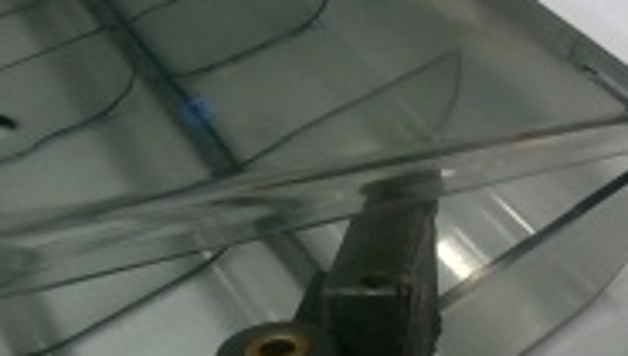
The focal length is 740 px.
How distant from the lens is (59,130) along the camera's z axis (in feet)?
0.67

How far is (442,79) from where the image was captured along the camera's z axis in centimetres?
17.8

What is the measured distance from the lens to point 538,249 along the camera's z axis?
117mm

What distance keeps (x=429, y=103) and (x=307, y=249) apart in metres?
0.05

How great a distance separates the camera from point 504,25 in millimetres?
152

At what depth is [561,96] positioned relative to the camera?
147 mm

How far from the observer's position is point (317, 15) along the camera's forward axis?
0.744 feet

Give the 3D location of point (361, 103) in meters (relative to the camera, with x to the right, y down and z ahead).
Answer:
(0.014, -0.020, 0.204)

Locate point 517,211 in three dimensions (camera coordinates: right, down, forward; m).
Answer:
(0.049, 0.008, 0.173)

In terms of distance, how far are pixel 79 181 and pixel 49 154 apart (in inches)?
0.53

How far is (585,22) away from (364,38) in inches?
2.73

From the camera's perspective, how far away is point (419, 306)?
80 millimetres

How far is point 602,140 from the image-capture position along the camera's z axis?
4.48 inches

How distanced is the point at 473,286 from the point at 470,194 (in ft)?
0.29

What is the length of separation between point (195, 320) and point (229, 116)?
0.202ft

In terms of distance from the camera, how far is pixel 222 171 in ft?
0.63

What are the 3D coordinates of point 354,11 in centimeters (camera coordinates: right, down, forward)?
(1.3, -4.8, 21.8)
